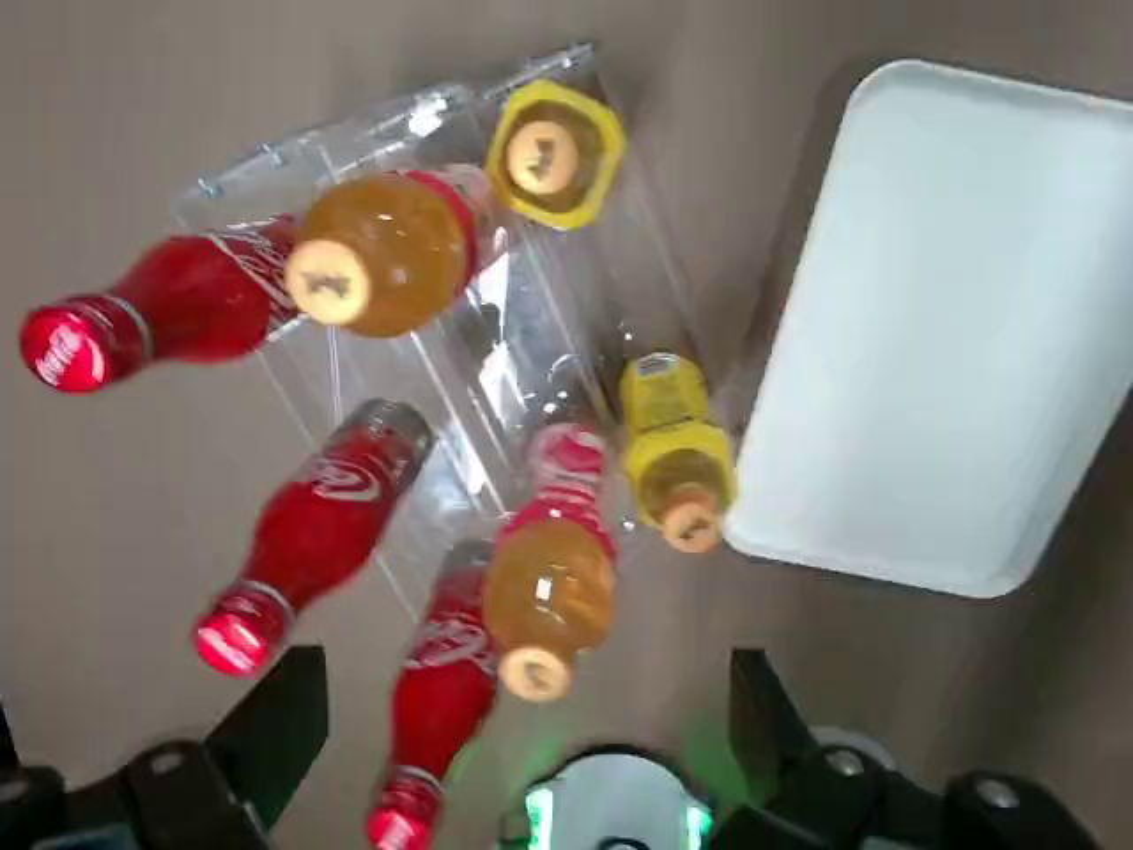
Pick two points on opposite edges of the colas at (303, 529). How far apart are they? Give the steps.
Physical size ≈ 4.8 cm
Edges: (271, 499), (351, 574)
Size in the image = √((351 − 271)² + (574 − 499)²) = 110 px
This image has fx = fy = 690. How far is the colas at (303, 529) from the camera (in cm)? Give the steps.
Distance from the camera = focal length × physical size / size in the image = 690 × 4.8 / 110 = 30.1 cm
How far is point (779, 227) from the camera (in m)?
0.492
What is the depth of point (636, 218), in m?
0.496
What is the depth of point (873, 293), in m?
0.502
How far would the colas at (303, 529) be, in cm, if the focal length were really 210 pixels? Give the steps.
Distance from the camera = focal length × physical size / size in the image = 210 × 4.8 / 110 = 9.2 cm
